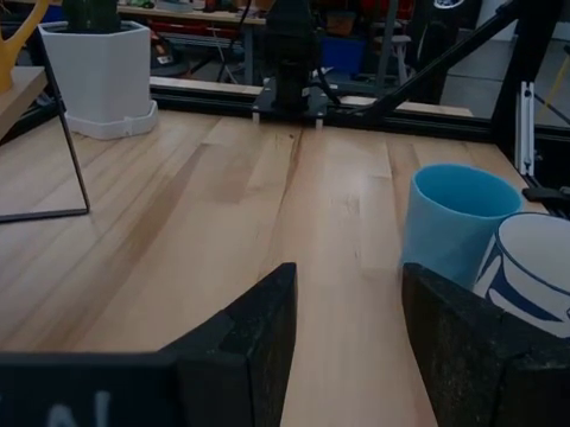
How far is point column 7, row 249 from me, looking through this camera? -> About 0.371 meters.
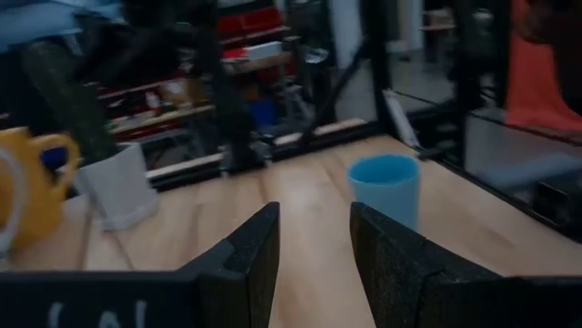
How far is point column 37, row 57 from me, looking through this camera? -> About 0.497 meters.
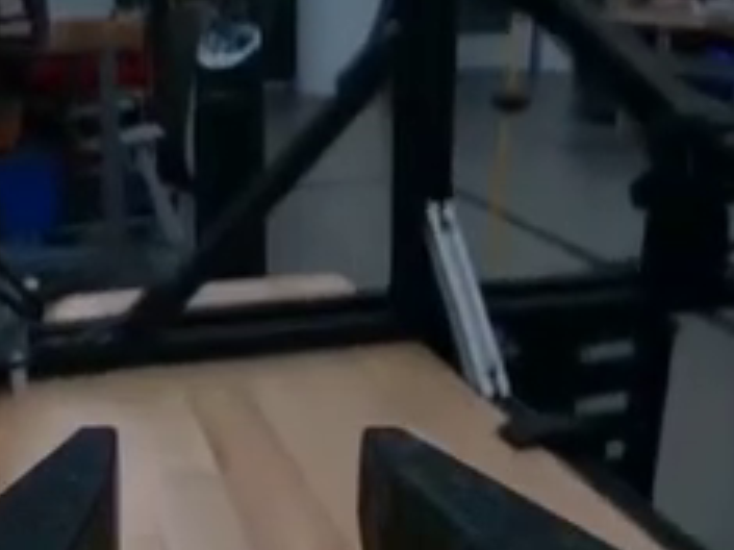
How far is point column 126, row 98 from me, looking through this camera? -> About 3.143 meters.
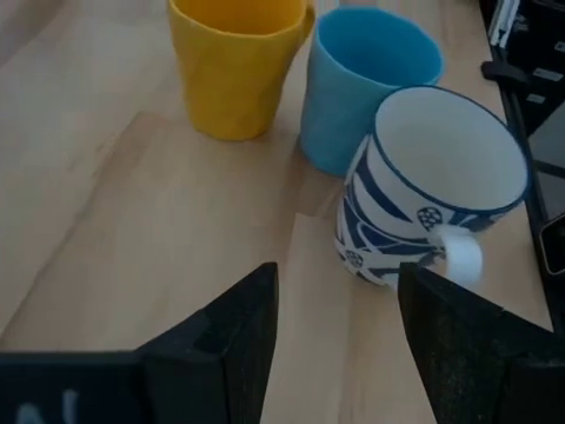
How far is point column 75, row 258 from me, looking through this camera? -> About 0.237 meters.
